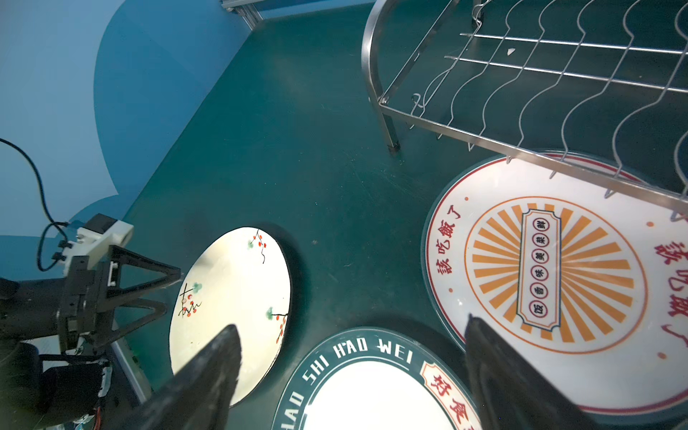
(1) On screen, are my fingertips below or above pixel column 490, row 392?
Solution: In the photo, the fingertips are above pixel column 490, row 392.
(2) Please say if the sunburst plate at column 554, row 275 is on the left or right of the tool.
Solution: From what I can see, right.
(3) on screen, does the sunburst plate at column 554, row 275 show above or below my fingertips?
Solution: The sunburst plate at column 554, row 275 appears above the fingertips in the photo.
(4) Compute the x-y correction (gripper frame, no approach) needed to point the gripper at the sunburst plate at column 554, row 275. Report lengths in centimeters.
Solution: The gripper should go 18.0 centimeters to the right and 6.2 centimeters down.
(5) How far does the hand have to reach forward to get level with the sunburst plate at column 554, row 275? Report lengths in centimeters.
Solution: 9.2 centimeters from the fingertips.
